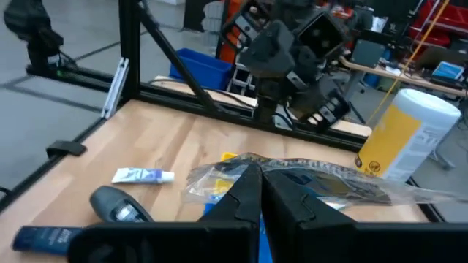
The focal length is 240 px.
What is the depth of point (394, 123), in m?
0.461
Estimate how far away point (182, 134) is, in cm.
54.9
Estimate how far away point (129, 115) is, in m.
0.570
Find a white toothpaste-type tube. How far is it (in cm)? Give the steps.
Location: (137, 175)
Edge pixels: (114, 175), (173, 176)
Size in pixels = √((173 − 114)² + (176 − 175)²) = 59 px
Actual size ≈ 10.1 cm
Depth = focal length × actual size / size in pixels = 240 × 10.1 / 59 = 41.1 cm
